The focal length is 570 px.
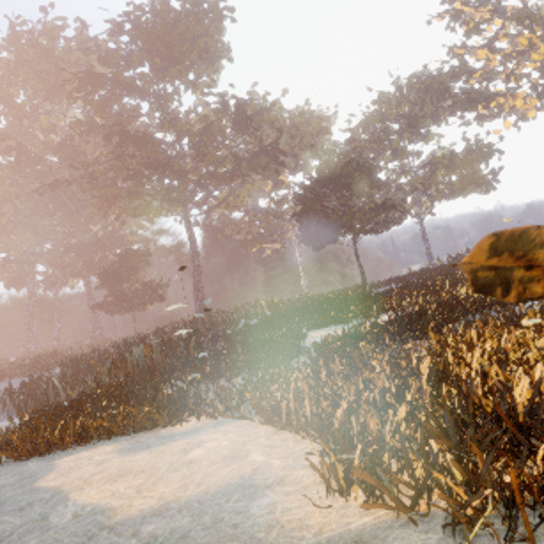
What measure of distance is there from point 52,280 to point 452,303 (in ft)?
206

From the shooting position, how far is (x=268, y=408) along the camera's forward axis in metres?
6.99

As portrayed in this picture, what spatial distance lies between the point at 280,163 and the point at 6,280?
3453 cm

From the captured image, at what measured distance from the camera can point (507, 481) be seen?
3.76 metres

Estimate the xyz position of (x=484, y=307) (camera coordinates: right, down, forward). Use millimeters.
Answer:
(4797, 708, 12554)

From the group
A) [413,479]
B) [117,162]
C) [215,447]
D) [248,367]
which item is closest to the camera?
[413,479]

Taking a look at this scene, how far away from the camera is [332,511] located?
13.4 ft

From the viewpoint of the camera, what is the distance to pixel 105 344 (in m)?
54.7

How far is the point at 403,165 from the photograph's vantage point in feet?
189

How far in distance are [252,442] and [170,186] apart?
3579 cm

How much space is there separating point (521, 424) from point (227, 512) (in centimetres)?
227

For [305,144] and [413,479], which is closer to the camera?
[413,479]

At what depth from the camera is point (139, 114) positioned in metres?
50.6

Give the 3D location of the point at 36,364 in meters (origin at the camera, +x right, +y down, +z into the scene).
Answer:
(-15.07, 5.53, 39.49)

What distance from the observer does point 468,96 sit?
46.5 m

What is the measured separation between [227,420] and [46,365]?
34.9 m

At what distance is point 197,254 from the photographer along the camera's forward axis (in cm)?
4726

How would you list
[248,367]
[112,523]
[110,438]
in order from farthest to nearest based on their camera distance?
[248,367]
[110,438]
[112,523]

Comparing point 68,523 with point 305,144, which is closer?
point 68,523

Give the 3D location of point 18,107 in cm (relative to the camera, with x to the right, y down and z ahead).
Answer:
(-2542, -1715, 5787)

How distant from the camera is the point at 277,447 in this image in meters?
6.11

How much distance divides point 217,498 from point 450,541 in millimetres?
2303

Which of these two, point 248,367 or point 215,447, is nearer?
point 215,447
